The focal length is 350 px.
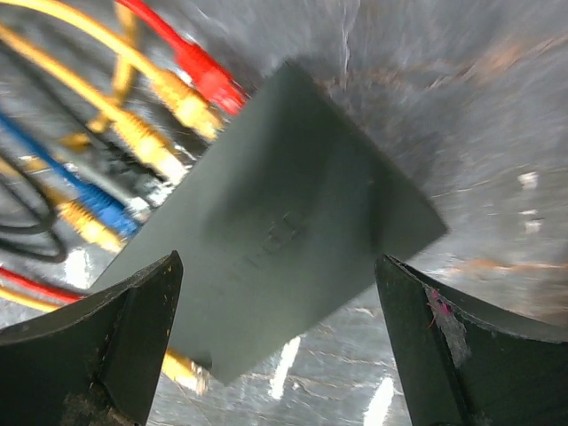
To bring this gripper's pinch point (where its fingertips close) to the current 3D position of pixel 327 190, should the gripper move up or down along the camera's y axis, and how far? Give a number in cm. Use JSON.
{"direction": "up", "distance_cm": 3.1}

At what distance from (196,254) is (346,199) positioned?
0.078 m

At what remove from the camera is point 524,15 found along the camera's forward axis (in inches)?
5.28

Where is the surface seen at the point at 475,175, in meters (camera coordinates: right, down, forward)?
(0.091, -0.018, 0.162)

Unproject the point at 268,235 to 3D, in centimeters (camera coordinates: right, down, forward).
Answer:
(-0.6, 1.0, 16.1)

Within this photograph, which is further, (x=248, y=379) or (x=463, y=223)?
(x=248, y=379)

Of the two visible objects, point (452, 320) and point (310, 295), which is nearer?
point (452, 320)

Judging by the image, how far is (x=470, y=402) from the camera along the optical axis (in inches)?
3.02

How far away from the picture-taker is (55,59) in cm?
16.5

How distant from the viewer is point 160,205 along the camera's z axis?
0.534ft

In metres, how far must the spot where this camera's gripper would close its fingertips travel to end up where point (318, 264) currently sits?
0.024

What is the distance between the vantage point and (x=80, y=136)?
0.543 feet

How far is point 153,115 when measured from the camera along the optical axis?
0.566 feet

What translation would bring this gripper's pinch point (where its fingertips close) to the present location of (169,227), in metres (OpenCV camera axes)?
(-0.053, -0.014, 0.018)

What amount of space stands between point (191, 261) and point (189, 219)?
0.078 ft

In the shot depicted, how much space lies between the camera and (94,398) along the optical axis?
0.081 m

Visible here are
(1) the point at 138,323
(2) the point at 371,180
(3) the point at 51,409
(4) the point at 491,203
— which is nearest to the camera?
(3) the point at 51,409

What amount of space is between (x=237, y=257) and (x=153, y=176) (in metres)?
0.055

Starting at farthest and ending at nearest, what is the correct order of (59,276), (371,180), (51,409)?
(59,276) → (371,180) → (51,409)

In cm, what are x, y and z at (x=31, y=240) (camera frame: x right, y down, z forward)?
(-15.8, 1.7, 21.7)

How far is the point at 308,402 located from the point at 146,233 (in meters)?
0.168

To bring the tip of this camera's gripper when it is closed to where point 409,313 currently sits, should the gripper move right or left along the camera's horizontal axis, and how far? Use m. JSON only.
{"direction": "right", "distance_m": 0.043}

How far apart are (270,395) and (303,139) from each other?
0.194 metres

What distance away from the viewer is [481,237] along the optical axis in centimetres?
17.5

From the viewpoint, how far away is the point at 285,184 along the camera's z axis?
0.487ft

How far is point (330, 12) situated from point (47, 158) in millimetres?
145

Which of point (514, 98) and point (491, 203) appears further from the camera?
point (491, 203)
